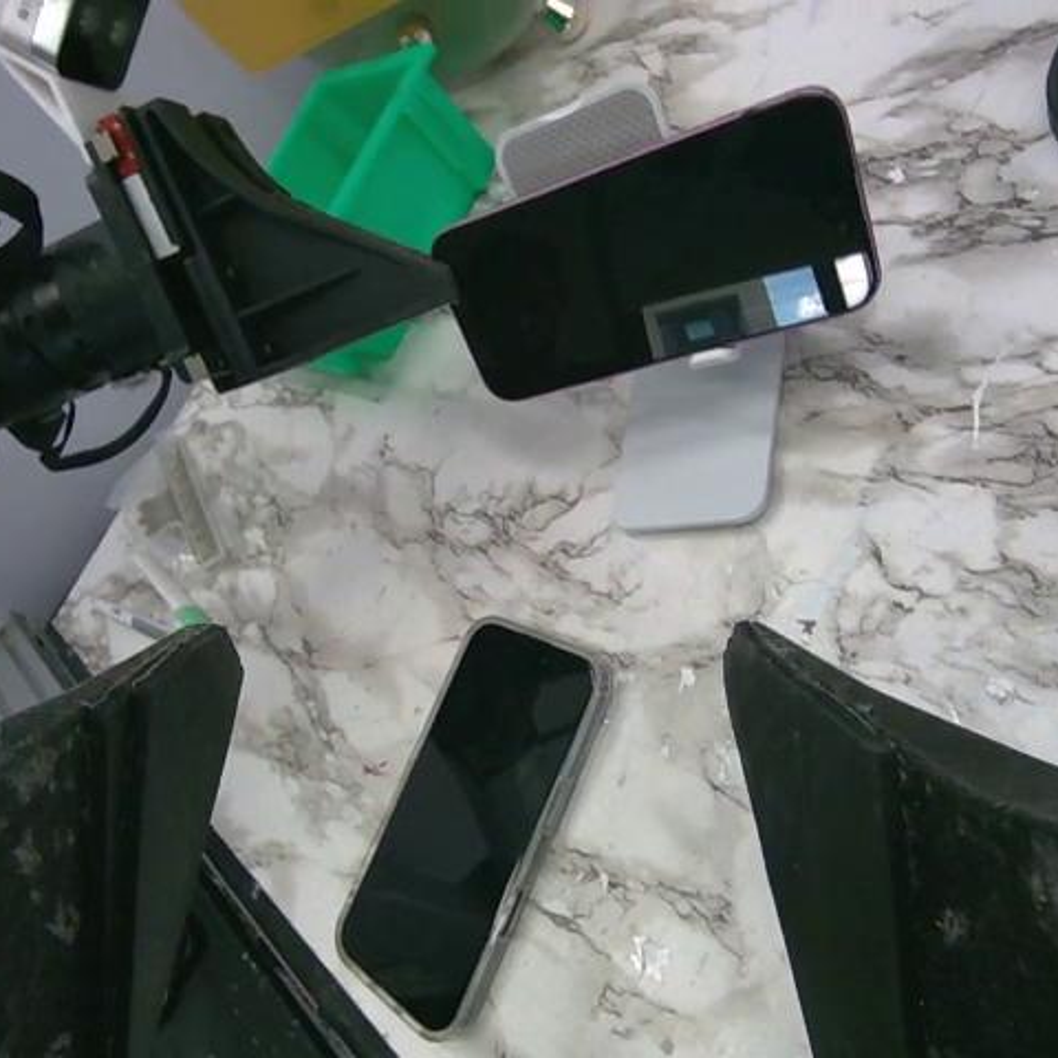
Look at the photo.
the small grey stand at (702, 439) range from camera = 34.5 centimetres
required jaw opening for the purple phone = 6.8 centimetres
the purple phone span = 14.7 centimetres
